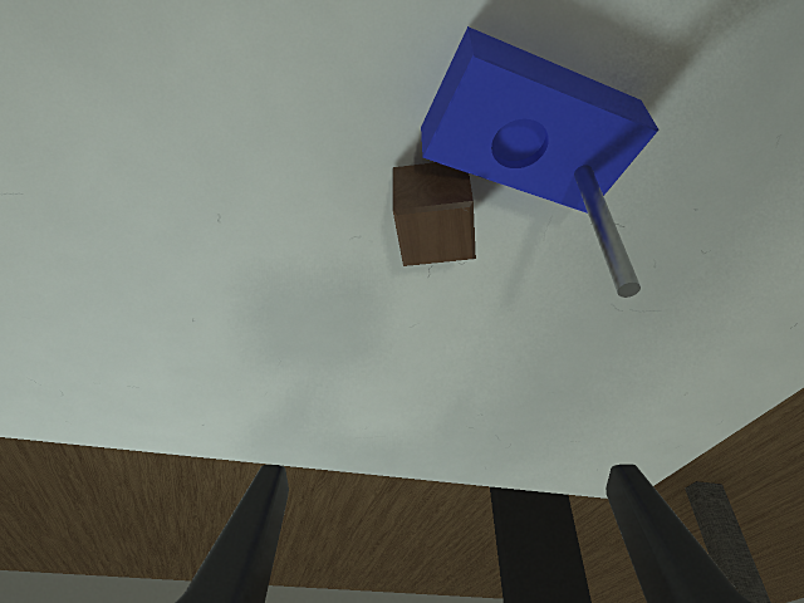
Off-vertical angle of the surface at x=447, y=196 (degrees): 0
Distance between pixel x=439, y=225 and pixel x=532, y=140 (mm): 41
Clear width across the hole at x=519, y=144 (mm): 18
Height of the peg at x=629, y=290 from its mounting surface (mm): 53
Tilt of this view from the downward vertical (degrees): 49
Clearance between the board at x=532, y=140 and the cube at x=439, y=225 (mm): 5
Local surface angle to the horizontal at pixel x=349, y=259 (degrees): 0
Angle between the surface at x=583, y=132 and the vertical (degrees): 90
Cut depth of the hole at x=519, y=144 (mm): 4
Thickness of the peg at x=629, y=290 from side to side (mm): 6
